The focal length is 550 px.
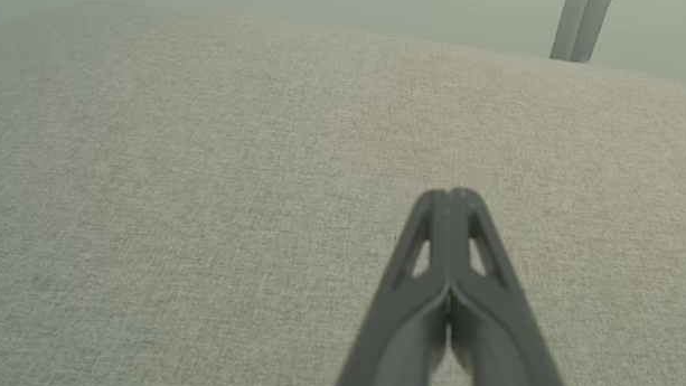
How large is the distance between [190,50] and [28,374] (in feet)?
0.880

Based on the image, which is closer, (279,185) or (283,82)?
(279,185)

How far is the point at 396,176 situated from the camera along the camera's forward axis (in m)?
0.300

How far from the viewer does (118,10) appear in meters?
0.492

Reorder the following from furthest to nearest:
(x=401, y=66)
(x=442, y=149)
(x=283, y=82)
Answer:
(x=401, y=66) > (x=283, y=82) > (x=442, y=149)

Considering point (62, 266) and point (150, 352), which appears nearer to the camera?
point (150, 352)

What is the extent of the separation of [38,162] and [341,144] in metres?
0.156

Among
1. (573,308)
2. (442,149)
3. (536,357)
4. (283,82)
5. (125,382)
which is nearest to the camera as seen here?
(536,357)

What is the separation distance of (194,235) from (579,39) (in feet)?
2.330

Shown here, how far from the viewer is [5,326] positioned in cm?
22.6

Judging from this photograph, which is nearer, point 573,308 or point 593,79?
point 573,308

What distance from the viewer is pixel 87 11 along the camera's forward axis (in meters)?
0.493

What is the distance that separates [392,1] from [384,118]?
0.493 metres

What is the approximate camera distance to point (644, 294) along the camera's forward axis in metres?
0.240

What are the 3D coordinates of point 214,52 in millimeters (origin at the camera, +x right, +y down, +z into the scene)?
(-93, -105, 422)

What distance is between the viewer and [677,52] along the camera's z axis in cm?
76.1

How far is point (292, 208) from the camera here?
278mm

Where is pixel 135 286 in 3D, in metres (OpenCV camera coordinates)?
(-0.083, 0.038, 0.241)

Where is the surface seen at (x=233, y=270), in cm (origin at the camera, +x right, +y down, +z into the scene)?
(-4.6, 3.3, 24.8)

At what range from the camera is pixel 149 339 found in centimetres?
22.3

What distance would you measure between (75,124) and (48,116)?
0.021 m

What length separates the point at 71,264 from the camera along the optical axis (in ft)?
0.819

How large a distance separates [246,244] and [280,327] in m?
0.048
